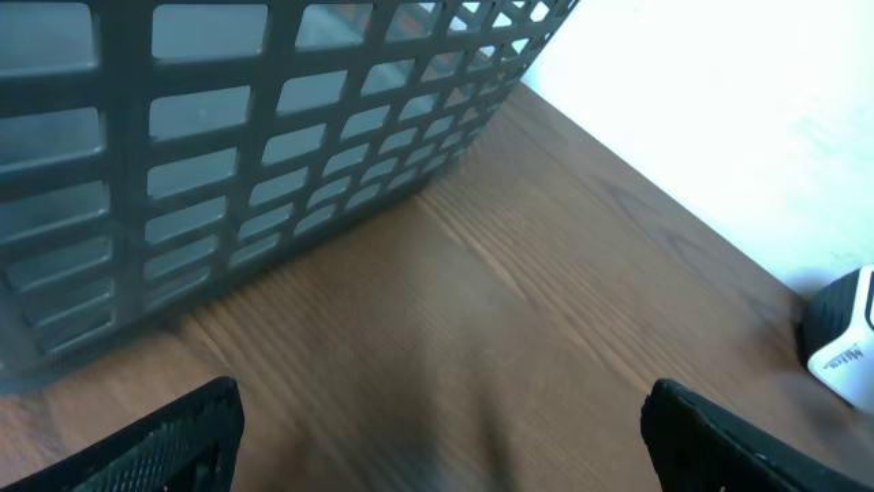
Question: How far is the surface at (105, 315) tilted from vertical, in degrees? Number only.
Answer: 9

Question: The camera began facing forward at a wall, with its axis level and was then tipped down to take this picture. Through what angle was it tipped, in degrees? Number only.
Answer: 43

